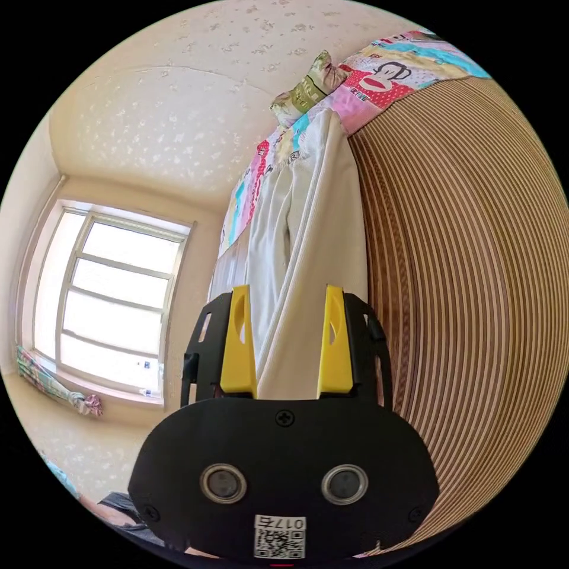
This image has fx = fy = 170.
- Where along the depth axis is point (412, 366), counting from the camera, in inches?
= 5.6
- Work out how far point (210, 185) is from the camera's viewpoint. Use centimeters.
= 130.3
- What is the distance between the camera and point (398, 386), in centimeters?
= 14.8
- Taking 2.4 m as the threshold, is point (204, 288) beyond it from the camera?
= No.
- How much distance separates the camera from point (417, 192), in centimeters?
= 15.9
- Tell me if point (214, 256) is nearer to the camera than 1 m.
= No.
